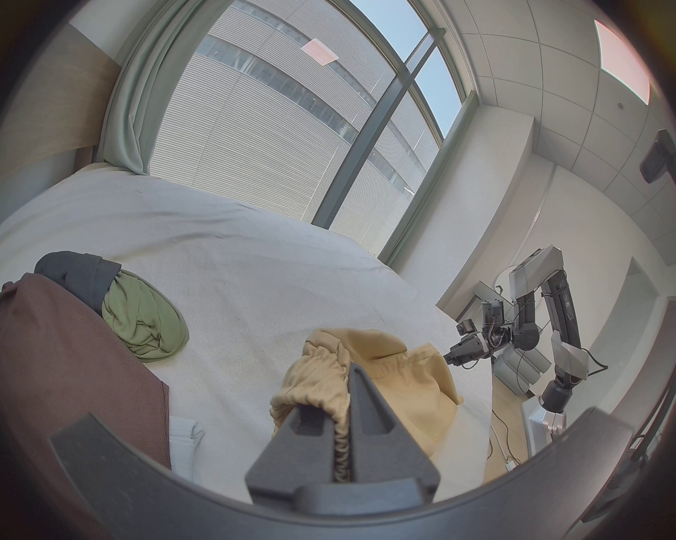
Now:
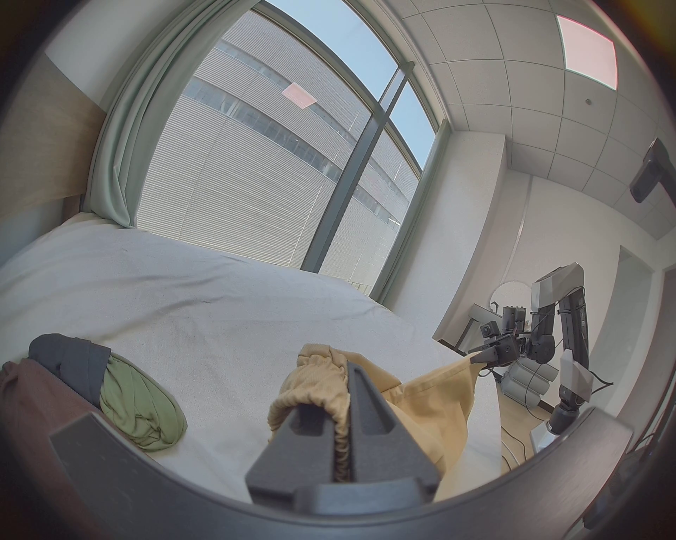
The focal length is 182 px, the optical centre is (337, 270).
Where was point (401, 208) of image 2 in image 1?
[417, 177]
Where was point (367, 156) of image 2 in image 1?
[386, 119]
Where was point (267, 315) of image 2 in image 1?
[276, 255]
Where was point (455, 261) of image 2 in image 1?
[466, 235]
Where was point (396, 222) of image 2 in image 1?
[410, 191]
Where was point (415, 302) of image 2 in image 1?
[422, 270]
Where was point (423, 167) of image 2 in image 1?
[445, 135]
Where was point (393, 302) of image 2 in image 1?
[400, 268]
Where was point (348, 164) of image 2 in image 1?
[365, 125]
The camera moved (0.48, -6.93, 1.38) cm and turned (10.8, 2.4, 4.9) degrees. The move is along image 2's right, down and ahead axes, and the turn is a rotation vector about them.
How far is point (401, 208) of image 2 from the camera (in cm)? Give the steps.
Same point in image 1: (417, 177)
Lens distortion: too large to triangulate
Estimated depth ≈ 210.6 cm
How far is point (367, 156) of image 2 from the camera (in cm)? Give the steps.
Same point in image 1: (386, 119)
Lens distortion: too large to triangulate
Estimated depth ≈ 140.6 cm
